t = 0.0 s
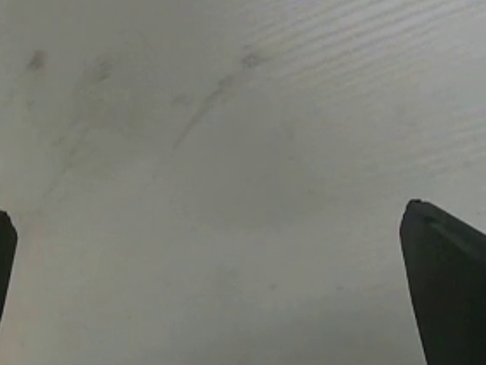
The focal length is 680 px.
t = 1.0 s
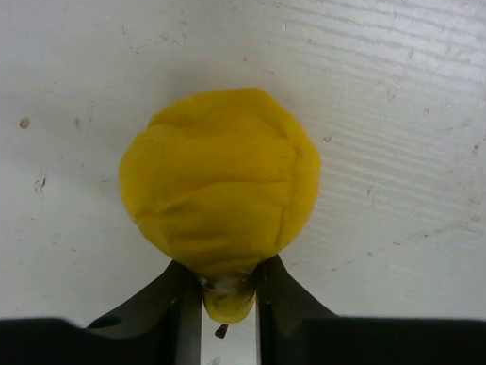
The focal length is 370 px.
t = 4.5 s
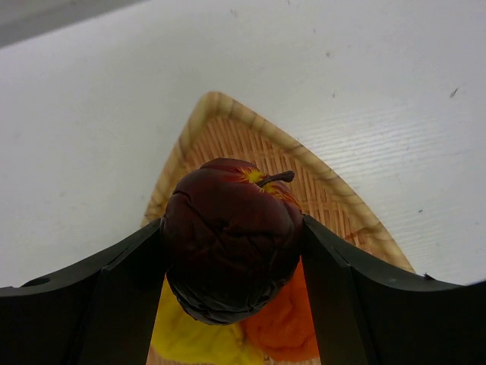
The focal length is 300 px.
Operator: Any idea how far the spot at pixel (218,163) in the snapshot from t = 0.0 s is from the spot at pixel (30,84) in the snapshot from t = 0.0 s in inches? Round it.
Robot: approximately 4 inches
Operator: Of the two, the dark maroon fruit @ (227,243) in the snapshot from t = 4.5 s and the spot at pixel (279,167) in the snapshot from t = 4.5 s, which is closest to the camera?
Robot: the dark maroon fruit @ (227,243) in the snapshot from t = 4.5 s
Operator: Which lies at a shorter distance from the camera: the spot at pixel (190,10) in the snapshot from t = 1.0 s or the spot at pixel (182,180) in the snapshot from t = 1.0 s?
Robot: the spot at pixel (182,180) in the snapshot from t = 1.0 s
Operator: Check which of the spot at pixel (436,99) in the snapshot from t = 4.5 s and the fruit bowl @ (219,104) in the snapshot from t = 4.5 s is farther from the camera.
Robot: the spot at pixel (436,99) in the snapshot from t = 4.5 s
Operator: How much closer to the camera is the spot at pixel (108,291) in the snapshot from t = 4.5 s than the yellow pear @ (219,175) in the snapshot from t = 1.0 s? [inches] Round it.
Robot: 1 inch
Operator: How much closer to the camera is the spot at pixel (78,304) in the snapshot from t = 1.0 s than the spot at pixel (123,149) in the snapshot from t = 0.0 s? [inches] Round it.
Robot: 4 inches
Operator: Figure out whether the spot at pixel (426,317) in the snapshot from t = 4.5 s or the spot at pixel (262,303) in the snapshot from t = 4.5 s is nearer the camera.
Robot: the spot at pixel (426,317) in the snapshot from t = 4.5 s
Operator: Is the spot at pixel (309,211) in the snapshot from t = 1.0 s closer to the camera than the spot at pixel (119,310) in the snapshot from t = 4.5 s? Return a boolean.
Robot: false
